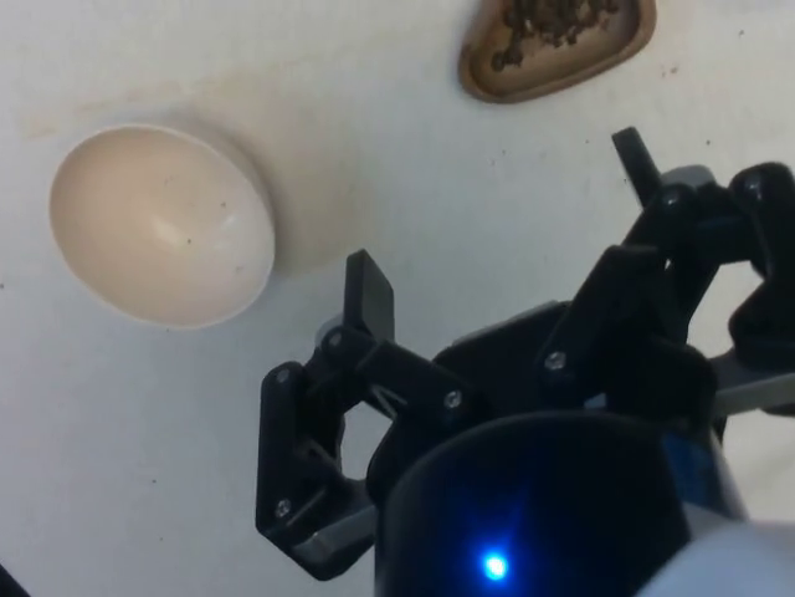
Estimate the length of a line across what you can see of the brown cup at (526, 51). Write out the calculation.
Actual size ≈ 8.5 cm
Opposite edges: (462, 51), (637, 51)
Size in pixels = 637 - 462 = 175 px
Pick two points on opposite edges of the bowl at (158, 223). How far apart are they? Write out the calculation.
Actual size ≈ 11.8 cm
Opposite edges: (51, 226), (273, 226)
Size in pixels = 273 - 51 = 222 px
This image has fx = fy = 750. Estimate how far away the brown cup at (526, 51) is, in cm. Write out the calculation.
Depth = focal length · actual size / size in pixels = 750 · 8.5 / 175 = 36.4 cm
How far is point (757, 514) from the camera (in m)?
0.552
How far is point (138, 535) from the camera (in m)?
0.619
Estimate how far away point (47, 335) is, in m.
0.510
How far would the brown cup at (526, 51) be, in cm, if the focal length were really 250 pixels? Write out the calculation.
Depth = focal length · actual size / size in pixels = 250 · 8.5 / 175 = 12.1 cm
